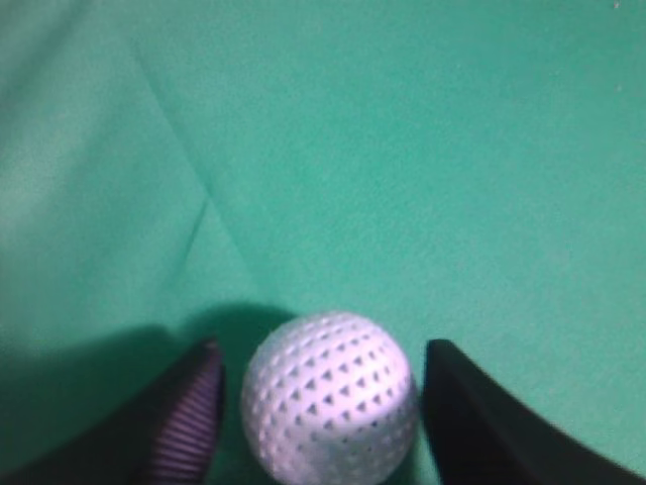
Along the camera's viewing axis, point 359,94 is 7.3 inches out.
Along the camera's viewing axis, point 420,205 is 6.5 inches out.
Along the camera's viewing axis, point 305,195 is 6.6 inches out.
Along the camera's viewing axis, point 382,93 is 7.4 inches out.
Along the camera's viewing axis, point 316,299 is 6.0 inches out.
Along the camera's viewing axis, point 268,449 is 4.1 inches out.
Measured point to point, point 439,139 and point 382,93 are 1.1 inches apart.
